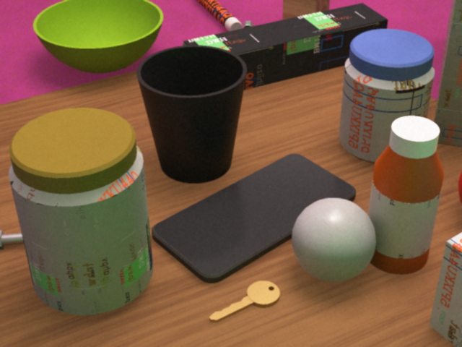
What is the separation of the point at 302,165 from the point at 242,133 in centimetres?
7.9

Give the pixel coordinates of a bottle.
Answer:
(406, 196)

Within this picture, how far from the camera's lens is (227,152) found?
607 millimetres

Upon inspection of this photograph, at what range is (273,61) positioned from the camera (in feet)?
2.398

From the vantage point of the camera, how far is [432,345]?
1.553 feet

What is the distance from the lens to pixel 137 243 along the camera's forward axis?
48.1cm

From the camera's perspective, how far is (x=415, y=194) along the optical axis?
0.484m

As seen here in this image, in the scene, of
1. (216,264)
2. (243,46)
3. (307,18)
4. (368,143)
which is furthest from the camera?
(307,18)

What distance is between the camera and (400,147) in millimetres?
477

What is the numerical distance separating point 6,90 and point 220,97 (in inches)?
11.07

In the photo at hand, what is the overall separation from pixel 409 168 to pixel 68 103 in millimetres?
365

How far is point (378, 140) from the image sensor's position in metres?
0.612

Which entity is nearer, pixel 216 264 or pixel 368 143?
pixel 216 264

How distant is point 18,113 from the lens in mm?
703

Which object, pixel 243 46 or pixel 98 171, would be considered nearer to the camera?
pixel 98 171

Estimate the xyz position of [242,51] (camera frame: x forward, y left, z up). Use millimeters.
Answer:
(710, -11, 115)

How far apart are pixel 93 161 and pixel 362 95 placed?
0.250 m

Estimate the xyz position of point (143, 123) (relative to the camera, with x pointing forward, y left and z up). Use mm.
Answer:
(687, 80, 45)

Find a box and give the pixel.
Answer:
[296,43]
